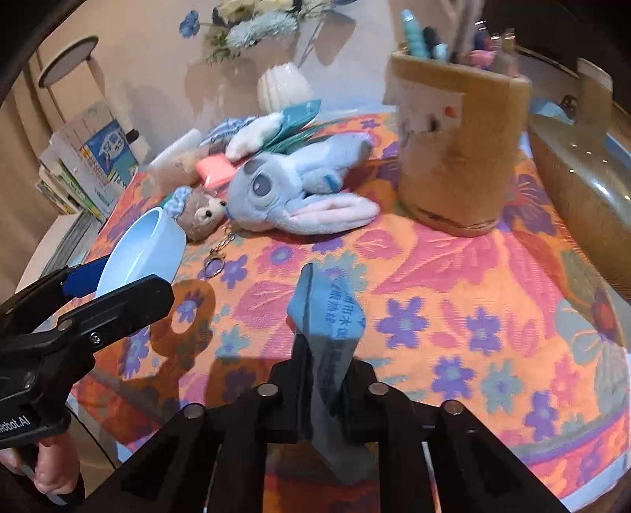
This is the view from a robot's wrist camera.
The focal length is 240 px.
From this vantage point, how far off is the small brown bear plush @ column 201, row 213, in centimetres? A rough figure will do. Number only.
20

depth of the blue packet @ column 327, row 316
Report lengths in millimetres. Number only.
98

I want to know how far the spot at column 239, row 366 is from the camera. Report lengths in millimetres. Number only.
139

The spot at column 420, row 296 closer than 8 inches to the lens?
yes

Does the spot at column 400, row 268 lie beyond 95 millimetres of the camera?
yes

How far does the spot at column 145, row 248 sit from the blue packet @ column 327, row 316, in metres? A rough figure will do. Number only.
0.08

